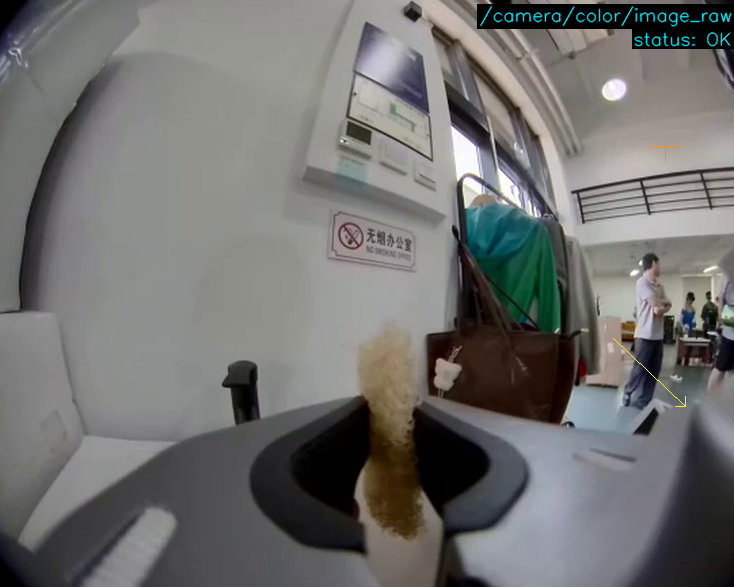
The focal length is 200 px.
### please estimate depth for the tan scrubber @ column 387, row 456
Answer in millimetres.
81

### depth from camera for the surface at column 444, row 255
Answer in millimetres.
607

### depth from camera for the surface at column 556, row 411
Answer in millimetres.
301

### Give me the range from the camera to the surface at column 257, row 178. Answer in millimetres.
364

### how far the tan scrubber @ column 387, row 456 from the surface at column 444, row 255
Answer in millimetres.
608

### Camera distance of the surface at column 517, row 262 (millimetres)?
584

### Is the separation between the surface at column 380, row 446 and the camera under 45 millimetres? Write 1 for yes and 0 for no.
0

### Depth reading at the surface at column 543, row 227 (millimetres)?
535

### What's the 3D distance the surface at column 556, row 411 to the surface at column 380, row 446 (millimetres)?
492

